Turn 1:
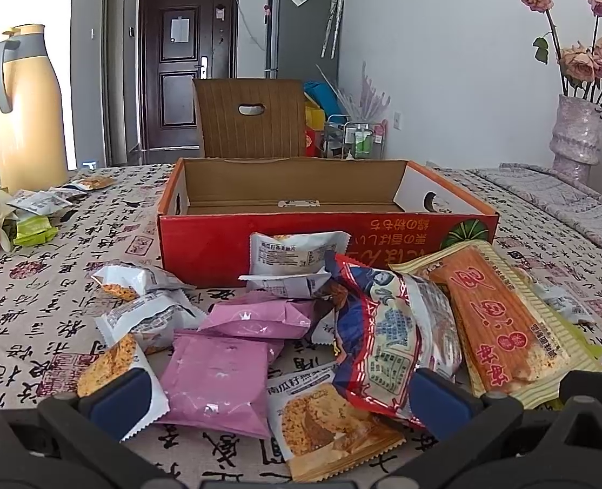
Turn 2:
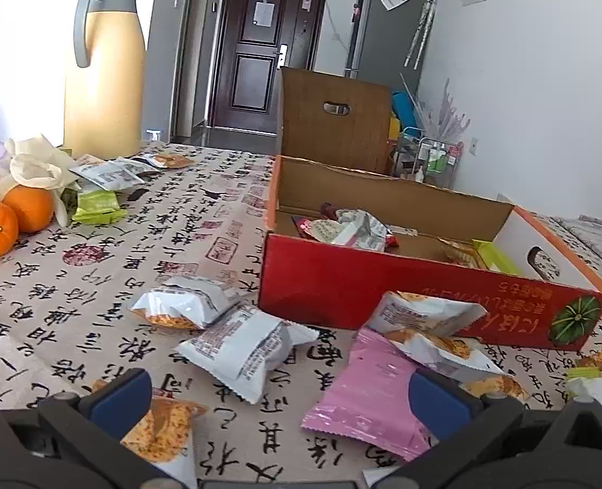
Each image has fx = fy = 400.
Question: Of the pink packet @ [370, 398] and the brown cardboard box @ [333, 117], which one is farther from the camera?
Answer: the brown cardboard box

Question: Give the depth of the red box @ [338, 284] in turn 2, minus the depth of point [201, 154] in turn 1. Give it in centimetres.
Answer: -98.0 centimeters

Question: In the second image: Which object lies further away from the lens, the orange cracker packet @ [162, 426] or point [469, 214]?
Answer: point [469, 214]

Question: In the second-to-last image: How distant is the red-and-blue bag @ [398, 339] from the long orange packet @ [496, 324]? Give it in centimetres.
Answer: 9.4 centimeters

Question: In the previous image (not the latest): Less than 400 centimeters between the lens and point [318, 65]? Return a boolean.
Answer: true

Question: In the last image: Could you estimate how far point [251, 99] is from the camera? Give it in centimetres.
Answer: 464.1 centimeters

